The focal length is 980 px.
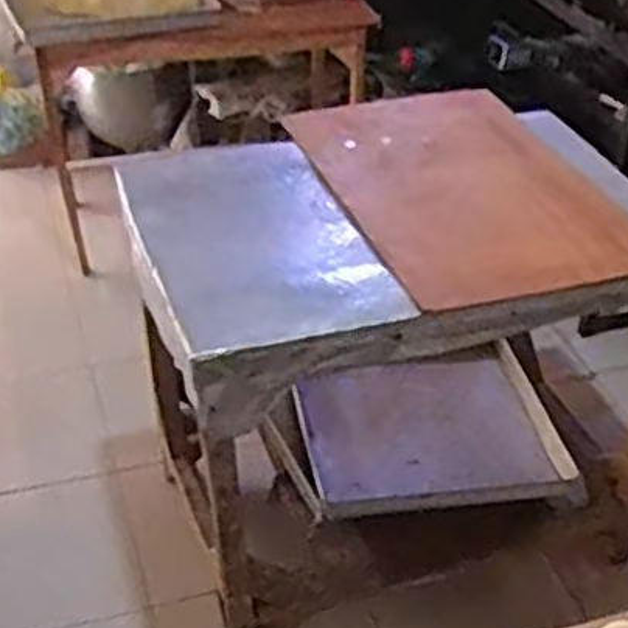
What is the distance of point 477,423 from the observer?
2013mm

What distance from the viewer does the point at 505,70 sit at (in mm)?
2653

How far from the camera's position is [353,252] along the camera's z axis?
5.389 ft

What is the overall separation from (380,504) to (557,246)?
58.9 centimetres

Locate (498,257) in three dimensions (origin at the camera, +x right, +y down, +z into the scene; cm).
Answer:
(27.7, -8.2, 147.2)

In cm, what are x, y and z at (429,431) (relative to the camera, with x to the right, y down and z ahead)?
(24.6, 24.8, 203.7)

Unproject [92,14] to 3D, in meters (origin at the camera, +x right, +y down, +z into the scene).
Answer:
(-0.546, -0.734, 2.649)

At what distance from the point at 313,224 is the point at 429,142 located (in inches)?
13.10

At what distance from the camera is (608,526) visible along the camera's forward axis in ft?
6.09

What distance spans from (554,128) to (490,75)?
77.6 centimetres

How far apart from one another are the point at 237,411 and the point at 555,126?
937 mm

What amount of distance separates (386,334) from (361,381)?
61.8 centimetres

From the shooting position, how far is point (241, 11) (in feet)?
9.16

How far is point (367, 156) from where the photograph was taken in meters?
1.79

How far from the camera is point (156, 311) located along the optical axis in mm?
1717

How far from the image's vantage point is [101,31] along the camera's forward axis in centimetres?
275.6

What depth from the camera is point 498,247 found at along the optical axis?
4.910 feet
